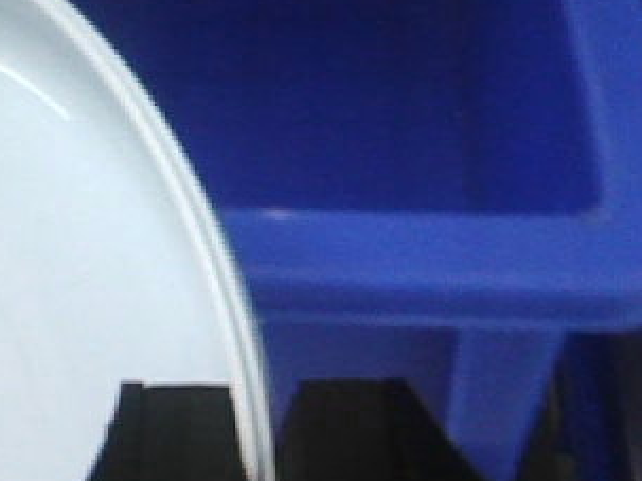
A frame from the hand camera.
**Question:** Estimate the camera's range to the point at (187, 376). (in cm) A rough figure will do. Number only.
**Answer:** 13

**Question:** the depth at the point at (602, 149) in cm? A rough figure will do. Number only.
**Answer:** 23

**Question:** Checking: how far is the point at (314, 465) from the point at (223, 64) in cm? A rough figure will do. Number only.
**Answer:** 39

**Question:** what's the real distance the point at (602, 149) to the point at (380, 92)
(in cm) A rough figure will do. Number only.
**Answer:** 24

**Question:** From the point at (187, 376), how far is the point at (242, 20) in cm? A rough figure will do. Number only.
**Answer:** 38

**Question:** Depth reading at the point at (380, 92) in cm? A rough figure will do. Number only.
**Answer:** 46

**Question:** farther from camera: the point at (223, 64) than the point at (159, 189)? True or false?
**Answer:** True

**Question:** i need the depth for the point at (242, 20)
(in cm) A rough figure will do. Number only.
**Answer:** 49

